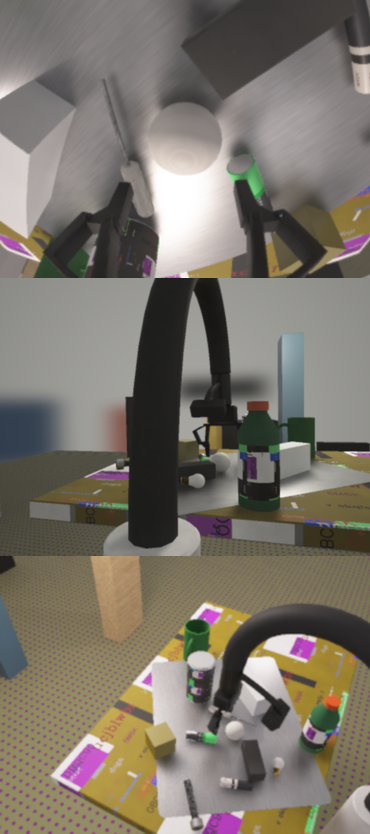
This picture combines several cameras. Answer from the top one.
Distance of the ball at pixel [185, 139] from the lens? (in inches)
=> 4.1 inches.
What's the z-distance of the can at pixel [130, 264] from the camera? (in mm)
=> 162 millimetres.
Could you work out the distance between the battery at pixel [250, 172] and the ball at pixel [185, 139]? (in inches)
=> 2.3 inches.
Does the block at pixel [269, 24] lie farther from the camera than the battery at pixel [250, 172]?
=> No.
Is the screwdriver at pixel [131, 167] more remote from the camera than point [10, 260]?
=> No.
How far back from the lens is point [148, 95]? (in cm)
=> 13.5 centimetres.
